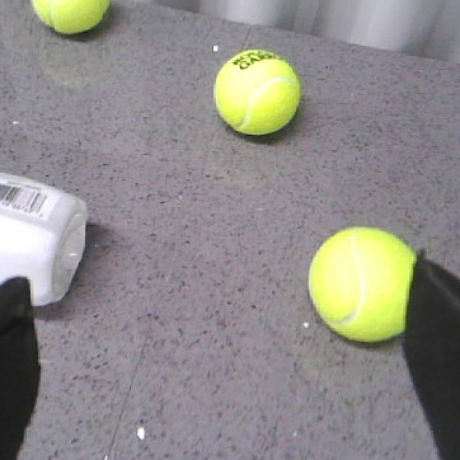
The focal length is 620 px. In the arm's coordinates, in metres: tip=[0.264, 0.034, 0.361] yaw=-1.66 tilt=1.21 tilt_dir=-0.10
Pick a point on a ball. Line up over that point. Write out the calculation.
Ball: pixel (361, 271)
Spot straight below the gripper: below the image
Error right in the image ~ 0.084 m
Error up in the image ~ 0.148 m
Image right, in the arm's axes = (cos(yaw), sin(yaw)) = (cos(-1.66), sin(-1.66)) = (-0.089, -0.996)
Image up, in the arm's axes = (-sin(yaw), cos(yaw)) = (0.996, -0.089)
Move = error right * image right + error up * image up = 0.084 * (-0.089, -0.996) + 0.148 * (0.996, -0.089) = (0.140, -0.097) m
Target = tip + move = (0.264, 0.034) + (0.140, -0.097) = (0.404, -0.063) m
Distance to move = sqrt(0.140**2 + (-0.097)**2) = 0.170 m
Lined up before moving (within 0.02 m)? 0.170 >= 0.02, so no
